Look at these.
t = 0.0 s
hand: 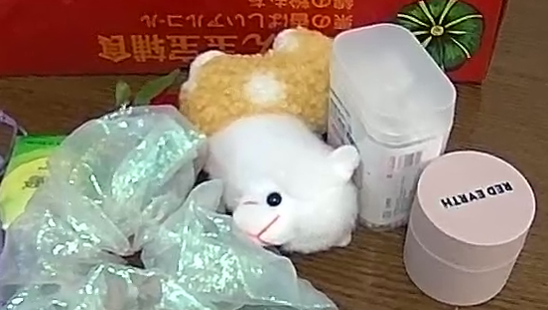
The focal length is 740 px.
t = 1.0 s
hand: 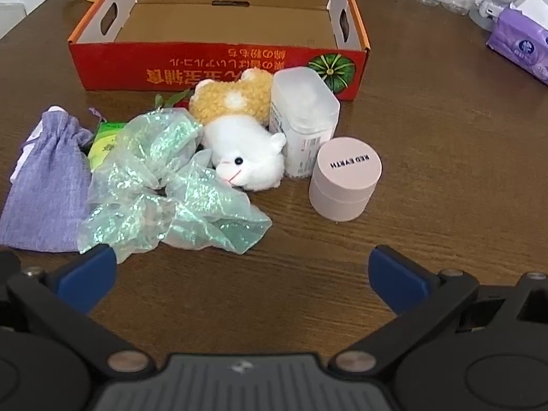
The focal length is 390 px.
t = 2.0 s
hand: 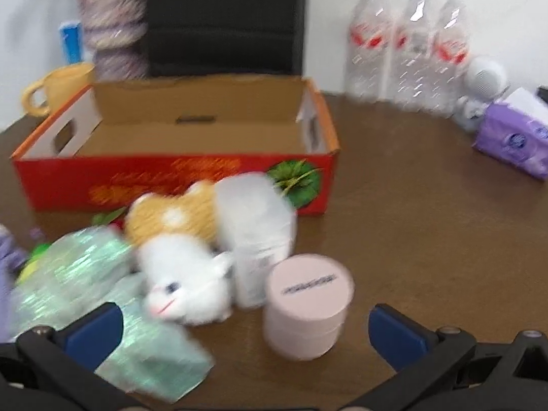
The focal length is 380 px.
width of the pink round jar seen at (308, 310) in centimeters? 5.2 centimeters.
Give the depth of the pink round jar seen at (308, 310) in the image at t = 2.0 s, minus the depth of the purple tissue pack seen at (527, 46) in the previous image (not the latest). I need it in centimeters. -25.9 centimeters.
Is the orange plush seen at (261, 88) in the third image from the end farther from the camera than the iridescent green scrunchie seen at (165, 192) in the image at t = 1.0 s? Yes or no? Yes.
